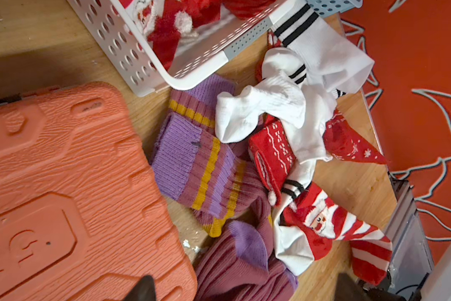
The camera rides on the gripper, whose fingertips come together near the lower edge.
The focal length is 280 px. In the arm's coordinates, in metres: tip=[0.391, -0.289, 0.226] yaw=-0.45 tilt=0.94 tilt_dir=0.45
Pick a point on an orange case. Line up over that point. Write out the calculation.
Orange case: pixel (4, 224)
Spot straight below the gripper: (113, 238)
Gap right in the picture ~ -0.063 m
Gap up in the picture ~ 0.013 m
Picture right, in the arm's axes = (cos(yaw), sin(yaw)) = (cos(-0.45), sin(-0.45)) = (0.900, -0.435)
Picture up, in the arm's axes = (-sin(yaw), cos(yaw)) = (0.435, 0.900)
Move = gap right * picture right + gap up * picture up = -0.063 * (0.900, -0.435) + 0.013 * (0.435, 0.900) = (-0.051, 0.039) m
Goal = tip + move = (0.391, -0.289) + (-0.051, 0.039) = (0.340, -0.250) m
Length of the move = sqrt((-0.051)**2 + 0.039**2) = 0.064 m
Lined up before moving (within 0.02 m)? 0.064 >= 0.02, so no
